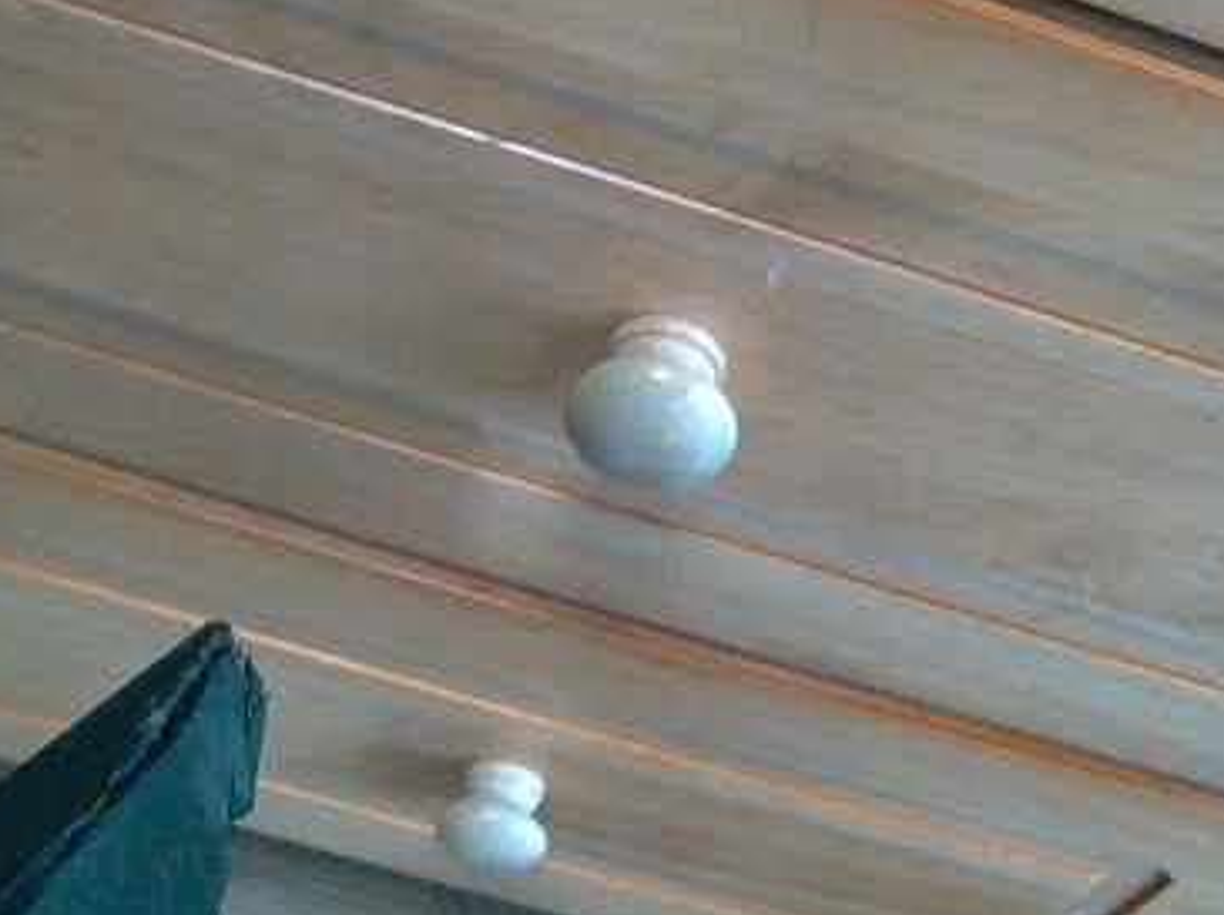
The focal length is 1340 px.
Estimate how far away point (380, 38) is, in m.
0.172
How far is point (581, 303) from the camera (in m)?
0.198
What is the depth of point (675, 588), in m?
0.244
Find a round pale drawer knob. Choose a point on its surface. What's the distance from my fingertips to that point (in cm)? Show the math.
Where the fingertips would meet: at (768, 657), depth ≈ 10.0 cm
Round pale drawer knob: at (648, 417), depth ≈ 18.8 cm
Ahead = object depth − fingertip depth = 18.8 − 10.0 = 8.8 cm
Right of the fingertips ≈ -1.0 cm
Down from the fingertips ≈ -1.4 cm
Total distance = √(ahead² + right² + down²) = √(8.8² + (-1.0)² + (-1.4)²) = 9.0 cm
